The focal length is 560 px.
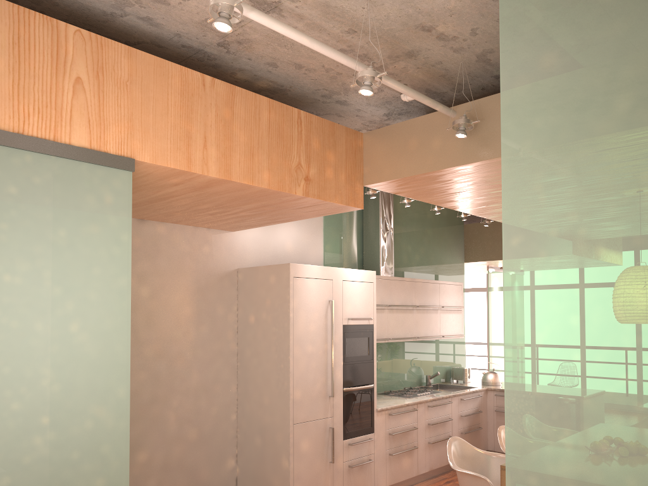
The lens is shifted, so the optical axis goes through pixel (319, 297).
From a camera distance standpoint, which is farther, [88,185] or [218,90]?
[218,90]

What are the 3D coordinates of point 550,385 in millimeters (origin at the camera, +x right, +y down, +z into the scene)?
(883, 336, 2136)

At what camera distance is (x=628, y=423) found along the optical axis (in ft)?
6.39

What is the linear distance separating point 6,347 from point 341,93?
2.72 metres

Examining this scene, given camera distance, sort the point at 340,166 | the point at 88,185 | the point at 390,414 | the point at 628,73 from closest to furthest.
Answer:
the point at 628,73 < the point at 88,185 < the point at 340,166 < the point at 390,414

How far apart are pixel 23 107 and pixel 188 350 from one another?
2.73 meters

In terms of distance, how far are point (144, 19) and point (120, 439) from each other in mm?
2188

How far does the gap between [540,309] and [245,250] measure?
358 centimetres

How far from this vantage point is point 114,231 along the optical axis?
2.76m

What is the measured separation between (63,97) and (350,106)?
7.23 feet

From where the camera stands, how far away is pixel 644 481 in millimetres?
1910

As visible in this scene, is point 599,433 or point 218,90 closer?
point 599,433

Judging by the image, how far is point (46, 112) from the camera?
254cm

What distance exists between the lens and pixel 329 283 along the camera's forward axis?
202 inches

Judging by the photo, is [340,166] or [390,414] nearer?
[340,166]

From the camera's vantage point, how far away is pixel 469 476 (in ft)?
13.3

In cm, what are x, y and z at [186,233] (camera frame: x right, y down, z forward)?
(-117, -56, 488)

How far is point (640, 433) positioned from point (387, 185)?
264 centimetres

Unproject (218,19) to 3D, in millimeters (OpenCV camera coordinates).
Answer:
(-385, -1051, 2113)

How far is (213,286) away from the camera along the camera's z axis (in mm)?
5072

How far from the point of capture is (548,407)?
214 centimetres

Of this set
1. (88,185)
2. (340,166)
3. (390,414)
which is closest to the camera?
(88,185)

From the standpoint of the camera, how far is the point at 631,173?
6.43 feet
